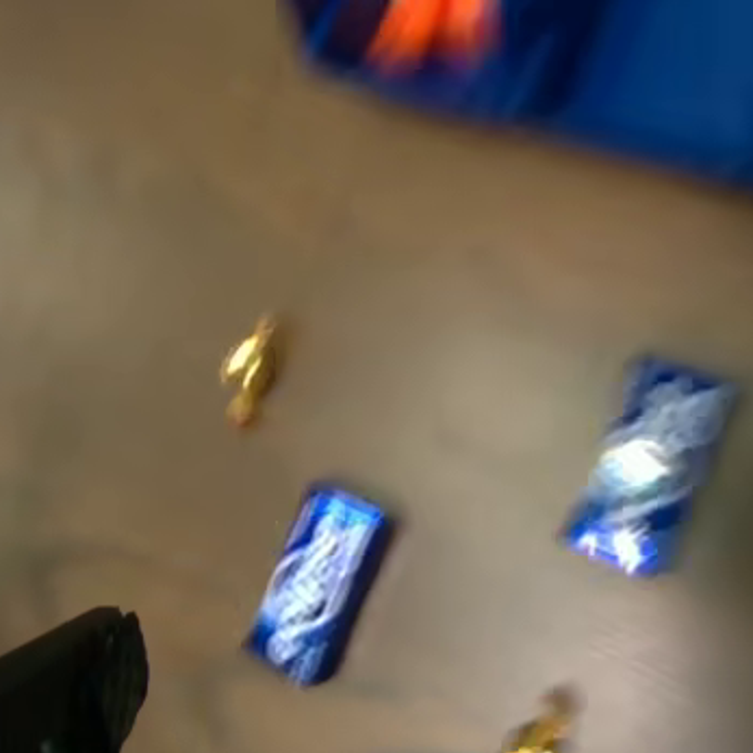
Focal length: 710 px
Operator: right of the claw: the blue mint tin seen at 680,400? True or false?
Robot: true
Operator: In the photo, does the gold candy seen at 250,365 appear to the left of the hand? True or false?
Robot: true
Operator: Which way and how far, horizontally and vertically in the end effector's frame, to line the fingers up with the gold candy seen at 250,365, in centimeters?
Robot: left by 11.3, down by 7.2
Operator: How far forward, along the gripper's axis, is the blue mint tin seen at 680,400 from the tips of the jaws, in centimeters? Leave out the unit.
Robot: 15.8
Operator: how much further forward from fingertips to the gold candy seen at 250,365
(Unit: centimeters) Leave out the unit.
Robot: 22.8
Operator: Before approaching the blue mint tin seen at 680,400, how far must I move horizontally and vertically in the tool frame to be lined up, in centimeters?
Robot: right by 7.0, down by 5.1
